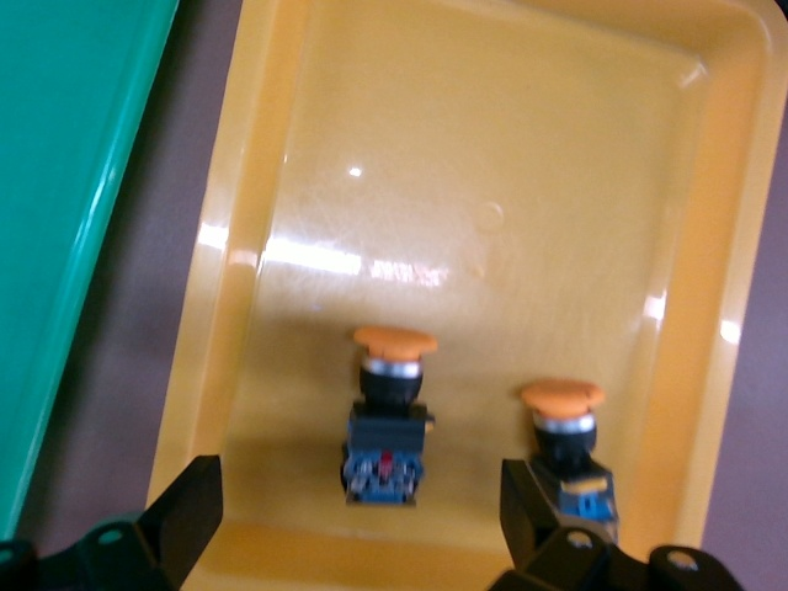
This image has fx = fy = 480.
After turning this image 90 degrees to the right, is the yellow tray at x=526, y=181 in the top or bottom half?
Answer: bottom
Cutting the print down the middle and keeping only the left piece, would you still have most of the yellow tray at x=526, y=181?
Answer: no
